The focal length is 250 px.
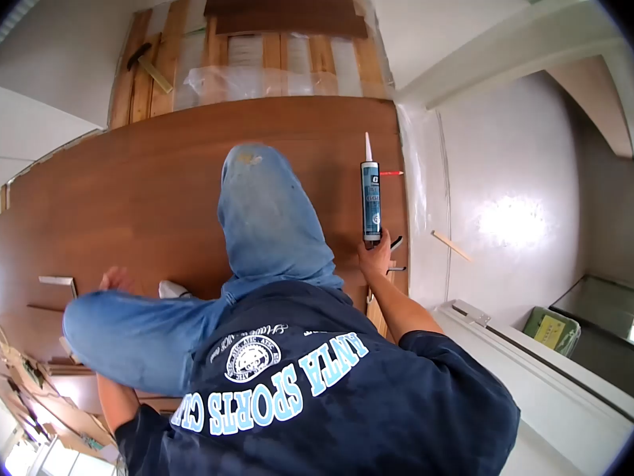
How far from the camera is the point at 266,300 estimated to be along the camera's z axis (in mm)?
394

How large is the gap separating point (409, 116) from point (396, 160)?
0.590 feet

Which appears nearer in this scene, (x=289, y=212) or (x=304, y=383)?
(x=304, y=383)

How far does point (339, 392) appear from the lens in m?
0.19

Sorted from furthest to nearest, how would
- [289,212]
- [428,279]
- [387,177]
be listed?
[428,279] > [387,177] > [289,212]

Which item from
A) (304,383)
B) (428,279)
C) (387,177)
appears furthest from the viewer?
(428,279)

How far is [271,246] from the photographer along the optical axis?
1.622 feet

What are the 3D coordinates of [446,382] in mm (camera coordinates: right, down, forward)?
(123, 134, 177)

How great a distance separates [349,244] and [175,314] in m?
0.53

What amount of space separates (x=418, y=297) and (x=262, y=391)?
30.80 inches

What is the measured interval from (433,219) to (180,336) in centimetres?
84.3

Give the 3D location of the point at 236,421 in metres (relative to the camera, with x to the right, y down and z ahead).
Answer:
(-0.081, 0.187, 0.190)

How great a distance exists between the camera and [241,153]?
19.72 inches

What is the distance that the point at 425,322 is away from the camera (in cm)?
43.7

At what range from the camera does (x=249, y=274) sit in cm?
53.0

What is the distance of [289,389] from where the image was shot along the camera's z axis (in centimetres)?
21.5

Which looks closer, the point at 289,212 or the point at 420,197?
the point at 289,212

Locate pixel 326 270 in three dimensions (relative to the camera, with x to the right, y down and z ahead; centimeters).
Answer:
(2.2, 7.1, 53.6)

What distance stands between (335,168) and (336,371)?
0.57m

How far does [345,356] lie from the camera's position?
9.30 inches

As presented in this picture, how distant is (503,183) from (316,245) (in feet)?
3.32

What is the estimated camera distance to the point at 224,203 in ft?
1.70

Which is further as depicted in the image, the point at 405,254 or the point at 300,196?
the point at 405,254
